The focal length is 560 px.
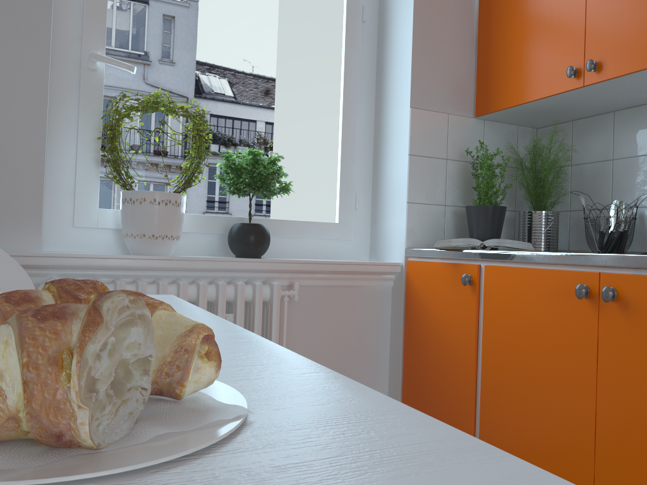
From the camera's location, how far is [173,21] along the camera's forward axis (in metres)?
2.06

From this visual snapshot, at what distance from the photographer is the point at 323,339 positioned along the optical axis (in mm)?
2125

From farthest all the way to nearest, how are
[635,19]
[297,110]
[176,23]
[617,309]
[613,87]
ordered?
[297,110] → [176,23] → [613,87] → [635,19] → [617,309]

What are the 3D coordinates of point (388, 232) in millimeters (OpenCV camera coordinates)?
(334, -15, 2294)

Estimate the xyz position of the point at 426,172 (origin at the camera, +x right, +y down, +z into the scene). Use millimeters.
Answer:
(476, -254, 2218)

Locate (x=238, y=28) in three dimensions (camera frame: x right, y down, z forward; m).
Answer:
(-0.26, -0.80, 2.16)

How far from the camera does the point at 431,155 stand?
7.30 ft

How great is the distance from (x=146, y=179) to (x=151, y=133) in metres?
0.17

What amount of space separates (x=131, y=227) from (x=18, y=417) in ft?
5.55

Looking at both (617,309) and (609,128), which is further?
(609,128)

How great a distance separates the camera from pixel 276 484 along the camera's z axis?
0.61 feet

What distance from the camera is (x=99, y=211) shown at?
76.4 inches

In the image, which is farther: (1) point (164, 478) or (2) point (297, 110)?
(2) point (297, 110)

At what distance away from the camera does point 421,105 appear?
2212 millimetres

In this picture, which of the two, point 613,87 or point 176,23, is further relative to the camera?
point 176,23

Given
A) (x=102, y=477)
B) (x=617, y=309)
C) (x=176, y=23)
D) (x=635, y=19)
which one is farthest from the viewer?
(x=176, y=23)

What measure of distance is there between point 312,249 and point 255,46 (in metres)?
0.84

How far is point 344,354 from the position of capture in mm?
2161

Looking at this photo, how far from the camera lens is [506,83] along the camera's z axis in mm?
2152

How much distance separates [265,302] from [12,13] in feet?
3.95

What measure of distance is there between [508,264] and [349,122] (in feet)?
3.17

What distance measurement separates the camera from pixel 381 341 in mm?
2230

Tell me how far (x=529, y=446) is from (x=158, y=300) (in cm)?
158
